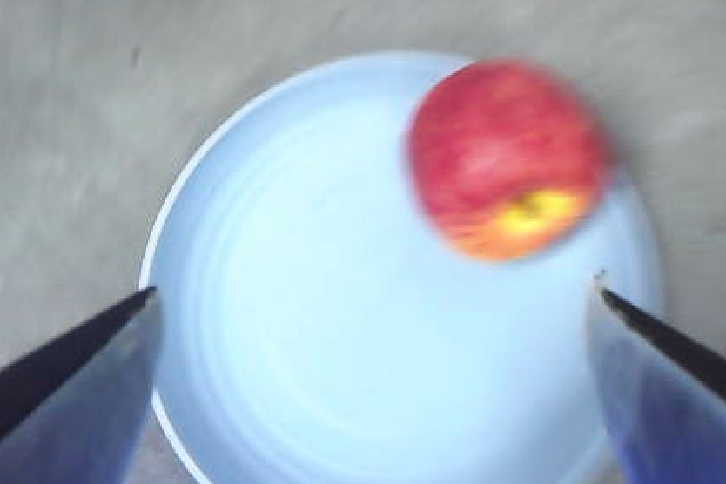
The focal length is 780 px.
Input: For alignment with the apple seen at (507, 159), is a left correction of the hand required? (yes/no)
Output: No
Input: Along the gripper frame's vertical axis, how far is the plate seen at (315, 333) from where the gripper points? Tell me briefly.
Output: A correction of 11.3 cm down.
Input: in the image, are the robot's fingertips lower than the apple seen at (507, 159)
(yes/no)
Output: Yes.
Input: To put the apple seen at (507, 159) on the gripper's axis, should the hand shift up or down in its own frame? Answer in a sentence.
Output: The gripper should go down.
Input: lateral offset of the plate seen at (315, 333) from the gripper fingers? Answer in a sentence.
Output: I'd say 2.6 cm left.
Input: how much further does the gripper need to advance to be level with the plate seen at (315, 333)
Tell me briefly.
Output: About 16.0 cm along the axis.
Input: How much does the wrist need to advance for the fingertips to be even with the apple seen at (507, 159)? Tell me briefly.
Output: Looks like 12.6 cm.
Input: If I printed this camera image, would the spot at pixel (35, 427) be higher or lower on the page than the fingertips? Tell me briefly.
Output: The spot at pixel (35, 427) is lower in the camera image.
